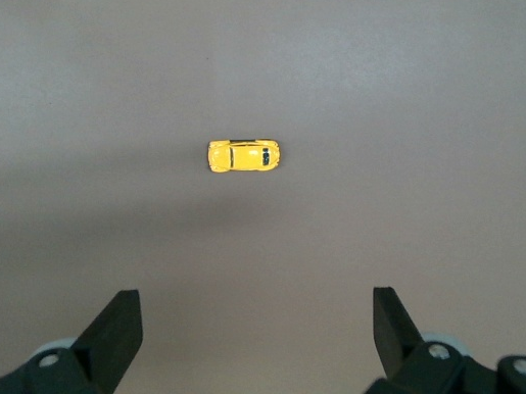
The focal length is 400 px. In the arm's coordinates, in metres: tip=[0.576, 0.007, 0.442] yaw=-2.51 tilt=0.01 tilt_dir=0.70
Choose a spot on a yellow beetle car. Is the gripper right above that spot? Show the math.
Yellow beetle car: pixel (257, 154)
Spot straight below the gripper: (277, 158)
Error right in the image ≈ -0.028 m
Error up in the image ≈ 0.008 m
Image right, in the arm's axes = (cos(yaw), sin(yaw)) = (cos(-2.51), sin(-2.51)) = (-0.807, -0.590)
Image up, in the arm's axes = (-sin(yaw), cos(yaw)) = (0.590, -0.807)
Move = error right · image right + error up · image up = -0.028 · (-0.807, -0.590) + 0.008 · (0.590, -0.807) = (0.027, 0.010) m
Target = tip + move = (0.576, 0.007) + (0.027, 0.010) = (0.603, 0.017) m
Length of the move = √(0.027² + 0.010²) = 0.029 m
Lined up (within 0.02 m)? 0.029 ≥ 0.02, so no
